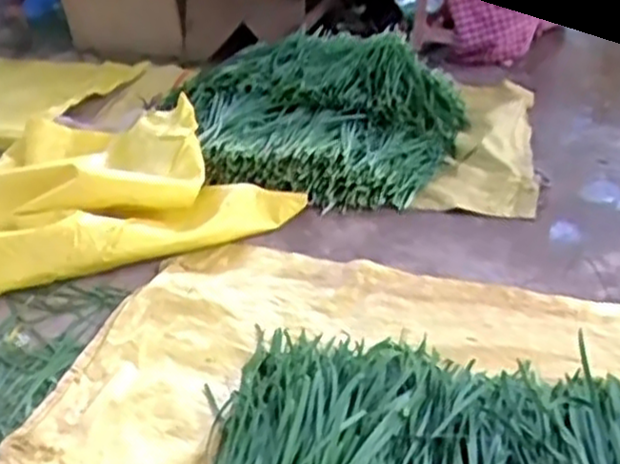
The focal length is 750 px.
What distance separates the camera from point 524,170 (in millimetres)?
1363

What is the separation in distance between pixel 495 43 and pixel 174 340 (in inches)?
35.23

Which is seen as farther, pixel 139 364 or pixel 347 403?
pixel 139 364

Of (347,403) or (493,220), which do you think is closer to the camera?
(347,403)

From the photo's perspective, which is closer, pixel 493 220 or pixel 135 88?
pixel 493 220

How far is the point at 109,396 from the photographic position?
0.97 meters

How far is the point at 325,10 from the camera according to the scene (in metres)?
1.66

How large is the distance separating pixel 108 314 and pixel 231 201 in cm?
28.5

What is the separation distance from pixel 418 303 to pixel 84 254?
1.707 ft

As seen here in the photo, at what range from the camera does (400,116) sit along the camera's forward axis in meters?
1.40

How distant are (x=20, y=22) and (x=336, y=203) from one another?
1.19m

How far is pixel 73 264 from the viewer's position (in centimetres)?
115.3

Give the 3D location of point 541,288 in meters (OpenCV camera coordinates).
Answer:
(0.352, 0.086, 1.153)

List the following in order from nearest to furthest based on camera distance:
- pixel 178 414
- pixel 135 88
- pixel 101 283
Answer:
pixel 178 414, pixel 101 283, pixel 135 88

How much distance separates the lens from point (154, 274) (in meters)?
1.17

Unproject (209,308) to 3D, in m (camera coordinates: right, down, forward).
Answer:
(-0.150, 0.114, 1.107)

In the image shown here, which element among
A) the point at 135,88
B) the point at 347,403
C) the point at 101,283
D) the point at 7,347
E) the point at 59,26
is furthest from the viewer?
the point at 59,26

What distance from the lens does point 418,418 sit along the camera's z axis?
0.83 m

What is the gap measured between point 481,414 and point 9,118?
127.5 cm

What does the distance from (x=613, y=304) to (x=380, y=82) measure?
59.0cm

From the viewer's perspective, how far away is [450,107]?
149.6 centimetres

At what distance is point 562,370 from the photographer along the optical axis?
3.348ft

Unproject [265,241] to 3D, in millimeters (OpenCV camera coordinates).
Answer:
(-76, 17, 1260)
